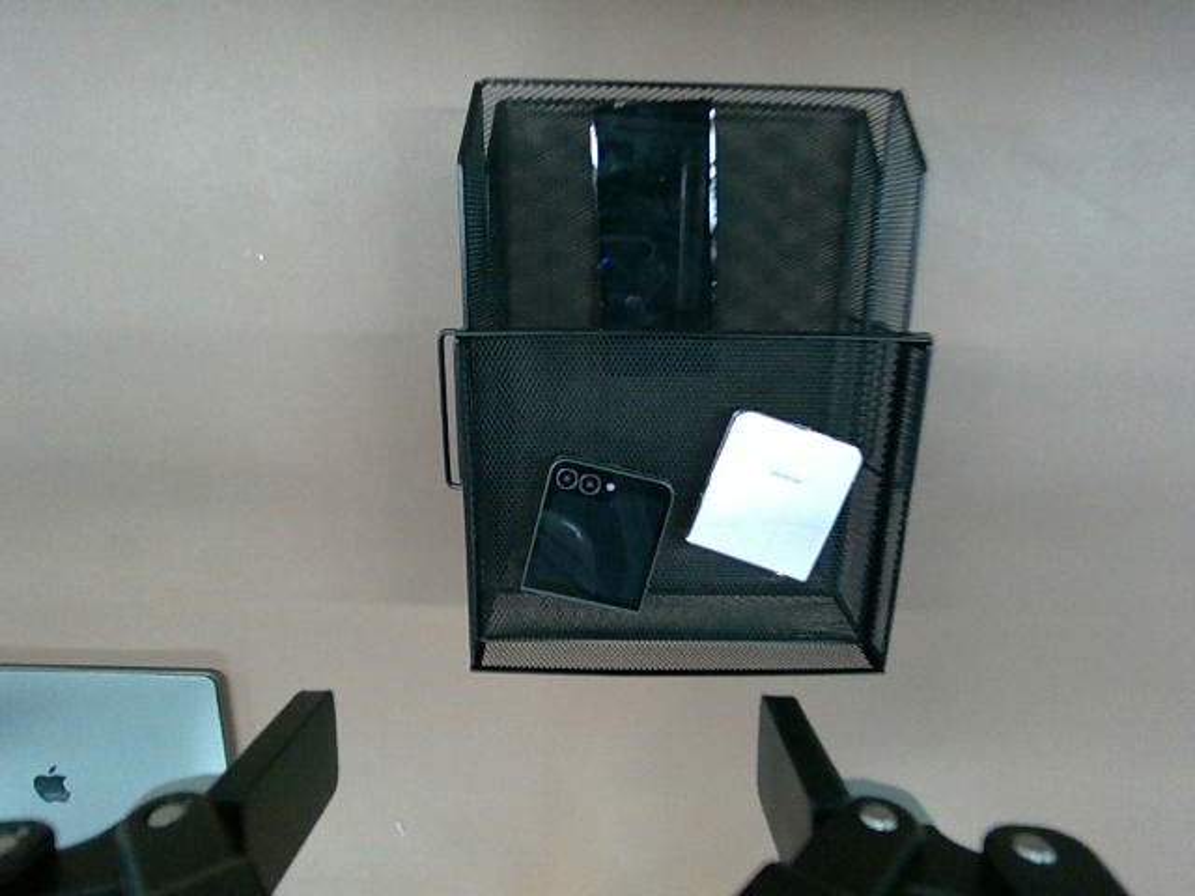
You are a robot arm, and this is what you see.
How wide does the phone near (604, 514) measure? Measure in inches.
about 2.8 in

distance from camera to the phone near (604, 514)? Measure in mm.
about 407 mm

